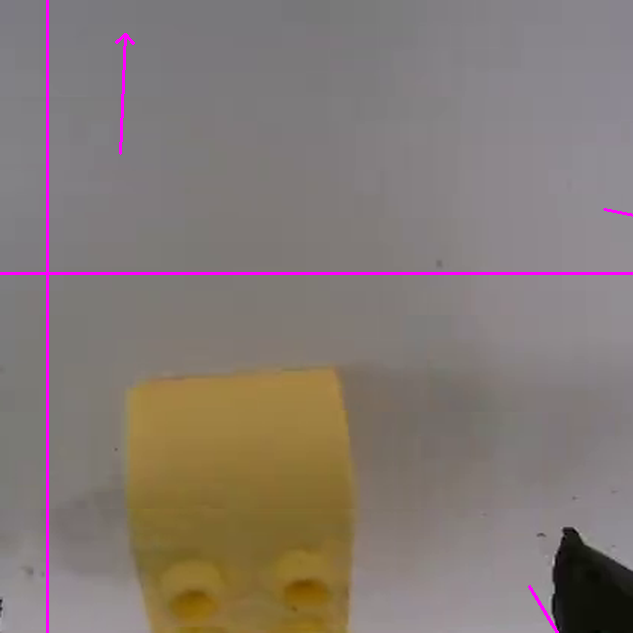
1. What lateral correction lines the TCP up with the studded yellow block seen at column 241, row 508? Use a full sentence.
Lining my fingers up with the studded yellow block seen at column 241, row 508 takes a sideways move of 0.004 meters left.
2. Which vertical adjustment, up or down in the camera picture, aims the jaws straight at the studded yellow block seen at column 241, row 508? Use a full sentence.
For the fingers to point right at the studded yellow block seen at column 241, row 508, the wrist-cam view says move up.
